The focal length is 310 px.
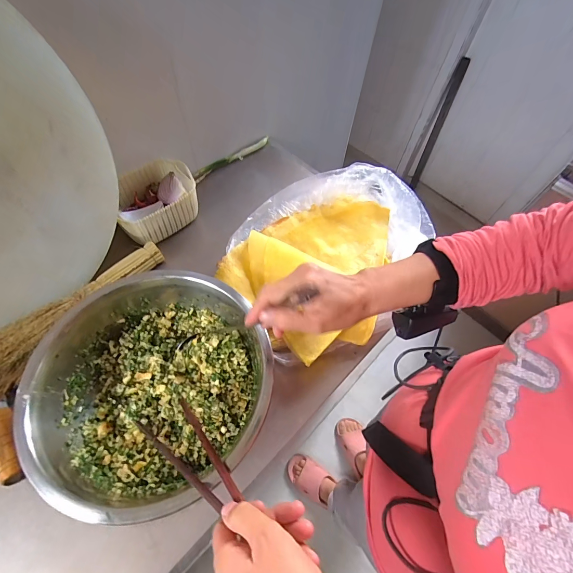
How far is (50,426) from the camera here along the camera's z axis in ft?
1.13

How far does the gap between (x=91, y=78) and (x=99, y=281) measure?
346mm

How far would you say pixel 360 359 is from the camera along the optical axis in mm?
490

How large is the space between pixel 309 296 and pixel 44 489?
309 mm

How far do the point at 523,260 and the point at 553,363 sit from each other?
5.10 inches

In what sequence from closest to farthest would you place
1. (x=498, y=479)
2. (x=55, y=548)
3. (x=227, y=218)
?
(x=498, y=479) < (x=55, y=548) < (x=227, y=218)

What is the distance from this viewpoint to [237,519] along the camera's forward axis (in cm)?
24.2

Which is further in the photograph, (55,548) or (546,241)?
(55,548)

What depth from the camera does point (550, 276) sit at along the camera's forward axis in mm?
301

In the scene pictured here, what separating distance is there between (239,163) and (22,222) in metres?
0.42

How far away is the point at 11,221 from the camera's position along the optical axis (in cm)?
39.1

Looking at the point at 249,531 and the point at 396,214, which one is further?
the point at 396,214

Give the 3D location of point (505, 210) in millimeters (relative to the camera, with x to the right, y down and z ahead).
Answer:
(1058, -369, 1501)

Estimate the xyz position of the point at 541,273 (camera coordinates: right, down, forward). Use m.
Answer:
(0.246, -0.013, 0.299)

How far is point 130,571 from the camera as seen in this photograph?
0.35 metres

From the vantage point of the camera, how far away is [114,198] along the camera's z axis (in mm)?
455

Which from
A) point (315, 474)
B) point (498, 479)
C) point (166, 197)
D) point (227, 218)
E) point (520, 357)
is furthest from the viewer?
point (315, 474)

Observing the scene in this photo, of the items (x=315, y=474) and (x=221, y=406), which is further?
(x=315, y=474)

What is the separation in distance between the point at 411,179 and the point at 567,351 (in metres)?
1.75

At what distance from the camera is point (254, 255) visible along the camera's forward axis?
504mm

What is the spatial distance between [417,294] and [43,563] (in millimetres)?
511

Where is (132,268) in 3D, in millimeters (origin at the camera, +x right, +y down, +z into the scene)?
(-256, -31, 514)

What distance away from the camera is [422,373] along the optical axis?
16.48 inches
